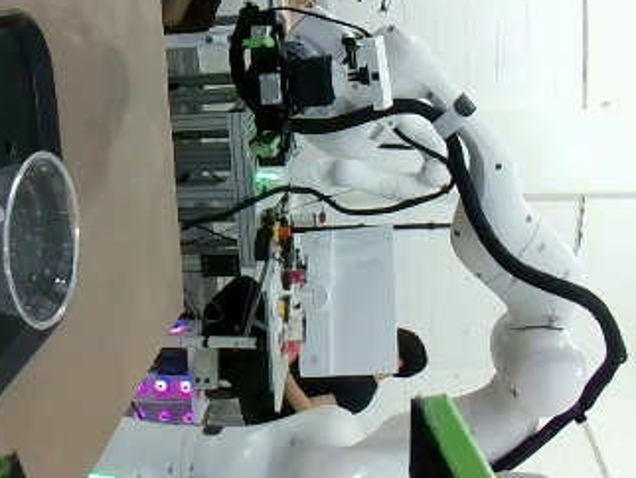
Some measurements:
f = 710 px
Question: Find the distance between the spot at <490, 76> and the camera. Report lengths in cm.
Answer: 387.6 cm

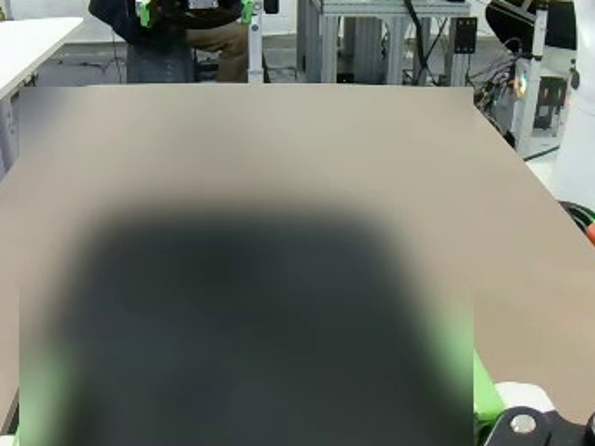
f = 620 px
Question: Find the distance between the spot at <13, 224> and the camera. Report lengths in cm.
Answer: 54.3 cm

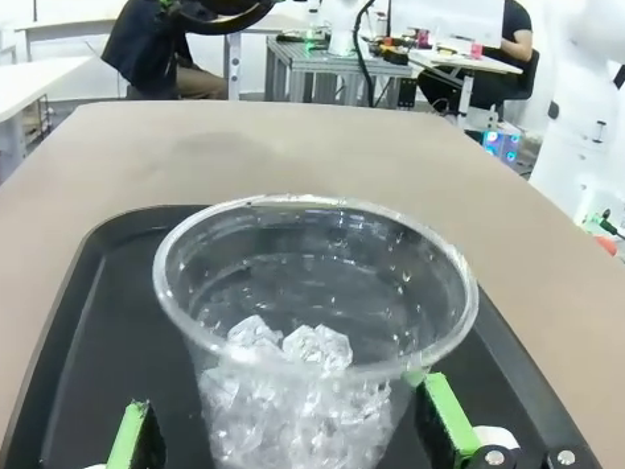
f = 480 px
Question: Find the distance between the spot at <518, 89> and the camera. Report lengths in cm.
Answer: 282.7 cm

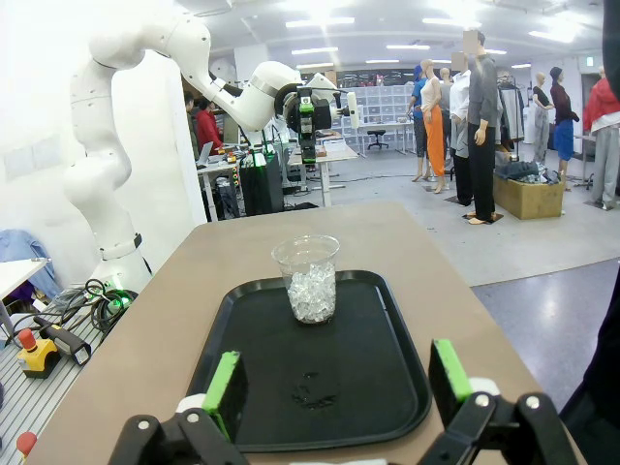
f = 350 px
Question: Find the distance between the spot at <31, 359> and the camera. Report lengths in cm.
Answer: 56.0 cm

